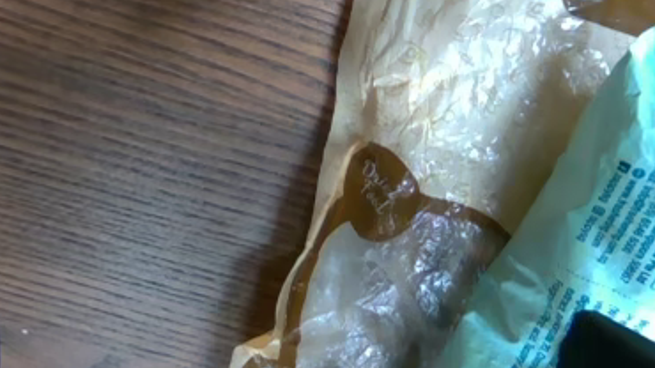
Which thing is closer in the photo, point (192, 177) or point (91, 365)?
point (192, 177)

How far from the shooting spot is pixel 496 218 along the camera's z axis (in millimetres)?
130

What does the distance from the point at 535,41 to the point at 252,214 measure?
8.6 centimetres

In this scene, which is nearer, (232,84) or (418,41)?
(418,41)

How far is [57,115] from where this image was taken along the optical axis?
0.482 feet

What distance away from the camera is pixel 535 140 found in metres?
0.125

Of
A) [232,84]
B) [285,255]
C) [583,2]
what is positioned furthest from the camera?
[285,255]

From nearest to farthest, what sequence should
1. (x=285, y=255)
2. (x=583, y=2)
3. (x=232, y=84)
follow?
(x=583, y=2), (x=232, y=84), (x=285, y=255)

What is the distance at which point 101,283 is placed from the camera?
0.170 metres

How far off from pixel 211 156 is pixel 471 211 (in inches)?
2.70

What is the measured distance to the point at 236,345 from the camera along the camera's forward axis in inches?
7.15

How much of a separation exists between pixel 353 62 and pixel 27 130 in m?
0.090

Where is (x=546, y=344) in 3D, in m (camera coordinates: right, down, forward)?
(0.041, 0.030, 0.118)

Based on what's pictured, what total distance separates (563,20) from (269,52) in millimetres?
67

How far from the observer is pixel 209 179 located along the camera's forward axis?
0.158m

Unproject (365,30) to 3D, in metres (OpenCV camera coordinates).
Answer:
(0.009, -0.037, 0.140)

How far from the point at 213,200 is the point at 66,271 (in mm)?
51

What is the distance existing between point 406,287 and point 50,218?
10.1 centimetres

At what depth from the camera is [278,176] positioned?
158 millimetres

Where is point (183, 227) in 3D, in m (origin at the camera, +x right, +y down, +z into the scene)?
(-0.042, 0.012, 0.163)

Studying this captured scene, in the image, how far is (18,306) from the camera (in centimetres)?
17.1

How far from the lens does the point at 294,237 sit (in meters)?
0.167

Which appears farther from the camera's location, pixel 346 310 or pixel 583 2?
pixel 346 310
